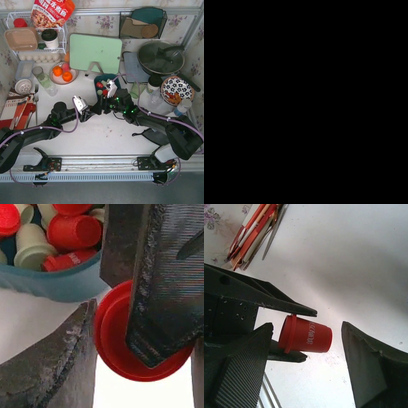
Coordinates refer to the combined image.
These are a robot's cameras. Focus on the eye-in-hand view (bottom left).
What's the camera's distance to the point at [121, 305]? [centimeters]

11.6 centimeters.

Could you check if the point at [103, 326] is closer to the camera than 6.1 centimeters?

No.

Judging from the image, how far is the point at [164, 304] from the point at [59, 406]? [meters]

0.037 meters.

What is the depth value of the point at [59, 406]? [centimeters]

8.0 centimeters.

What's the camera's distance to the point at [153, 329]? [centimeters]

10.1 centimeters.

